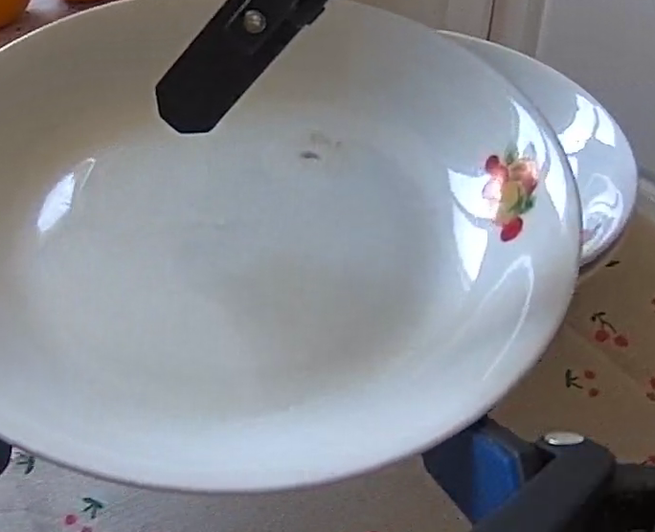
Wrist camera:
Input: how far between the spot at pixel column 453, row 237 and the stacked plates at column 592, row 160
(in m)
Output: The distance is about 0.133 m.
Input: Please tell me the depth of the stacked plates at column 592, row 160 as seen from the camera. (in m)
Output: It's 0.291 m away.
Input: How far off is the spot at pixel column 192, row 240 from whoever took this picture? (in m)
Output: It's about 0.195 m away.
Input: Looking at this photo, what's the depth of the spot at pixel column 228, row 309? (in m)
Output: Its depth is about 0.179 m.
Input: Is the spot at pixel column 551, row 32 farther from the camera than the spot at pixel column 122, row 48, or is it the other way around?
Output: The spot at pixel column 551, row 32 is the farther one.
Input: If I'm looking through this camera, how far away is the spot at pixel column 44, row 66? (in m)
Output: About 0.209 m.
Input: What's the camera's distance to the spot at pixel column 344, row 281? (in m)
Output: About 0.187 m from the camera.
